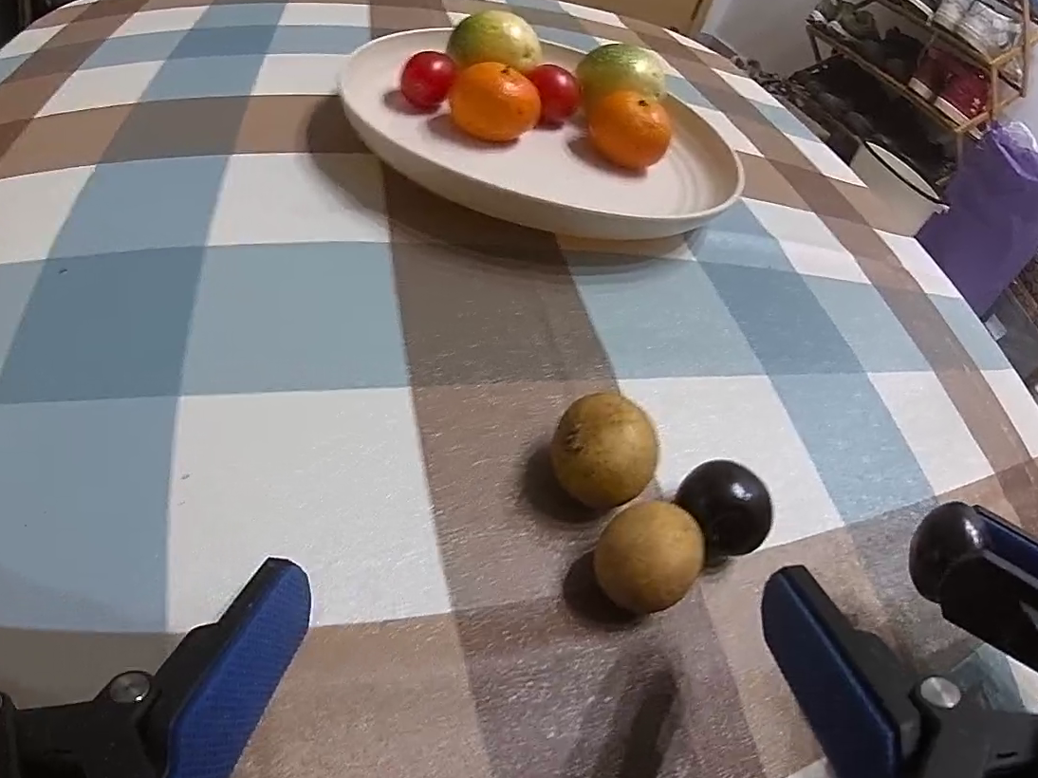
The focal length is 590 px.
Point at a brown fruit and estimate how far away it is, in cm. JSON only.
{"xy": [647, 559], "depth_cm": 13.0}
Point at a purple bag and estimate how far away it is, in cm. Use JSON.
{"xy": [1006, 194], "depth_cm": 99.6}
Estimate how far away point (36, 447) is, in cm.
12.1
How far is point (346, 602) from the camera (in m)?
0.128
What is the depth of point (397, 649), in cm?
12.4
